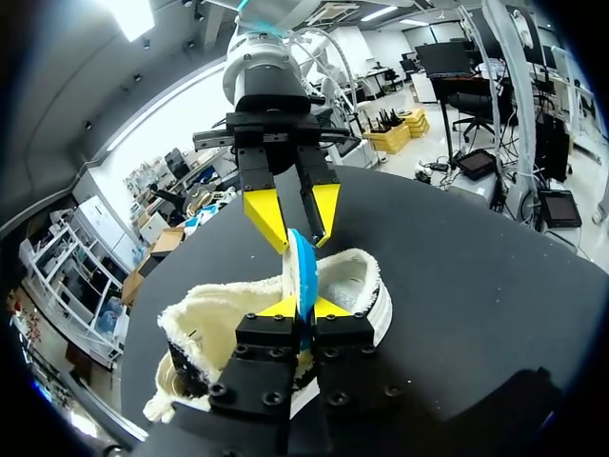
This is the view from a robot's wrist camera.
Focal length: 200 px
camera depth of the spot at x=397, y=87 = 450.8 cm
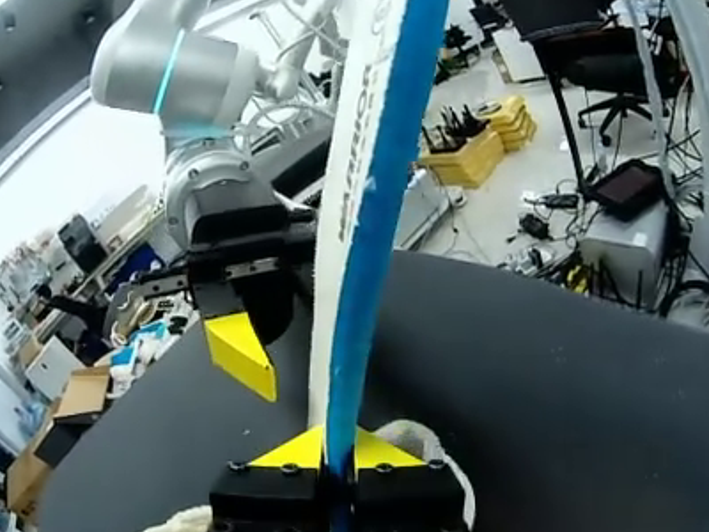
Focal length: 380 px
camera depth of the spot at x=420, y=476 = 7.8 cm
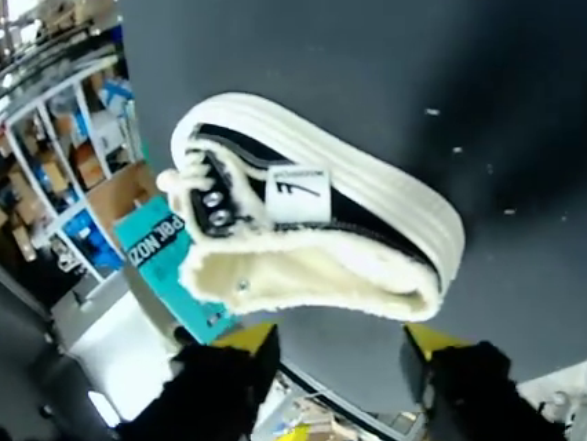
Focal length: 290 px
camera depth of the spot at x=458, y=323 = 19.8 cm
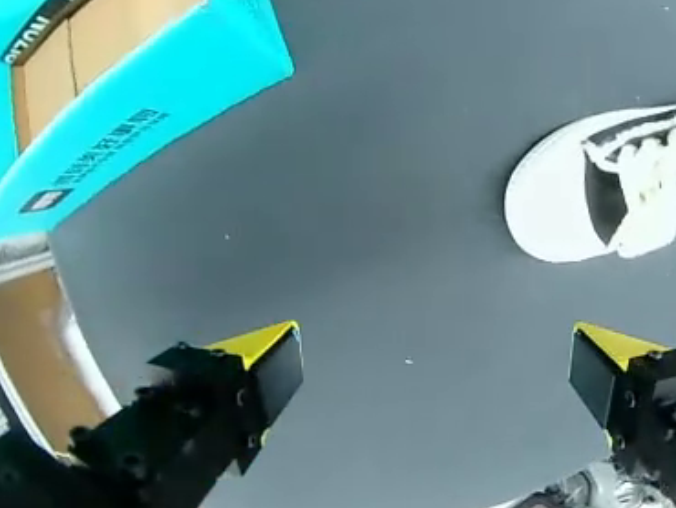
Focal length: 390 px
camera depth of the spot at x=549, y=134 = 24.8 cm
